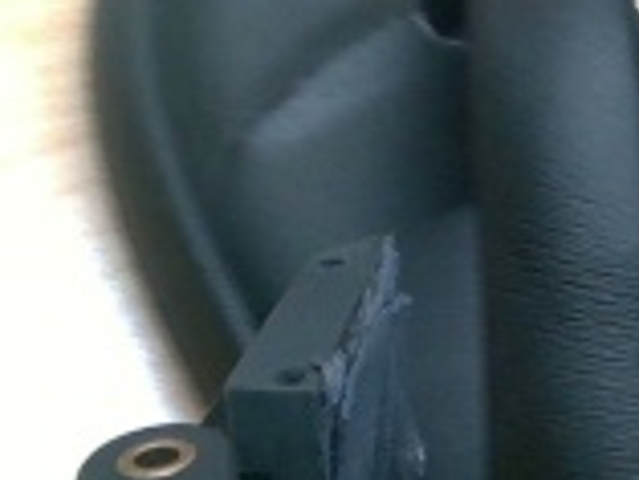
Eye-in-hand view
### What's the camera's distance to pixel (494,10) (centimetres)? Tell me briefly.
Close to 12.9 centimeters.

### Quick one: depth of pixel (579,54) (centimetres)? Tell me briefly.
Maybe 12.1 centimeters.

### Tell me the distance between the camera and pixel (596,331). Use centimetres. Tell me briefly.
About 10.8 centimeters from the camera.

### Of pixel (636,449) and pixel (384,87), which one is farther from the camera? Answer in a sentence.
The more distant is pixel (384,87).

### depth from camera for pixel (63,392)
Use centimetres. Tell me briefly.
Somewhere near 14.9 centimeters.

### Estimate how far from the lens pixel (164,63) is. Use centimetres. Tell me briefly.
Around 15.7 centimeters.

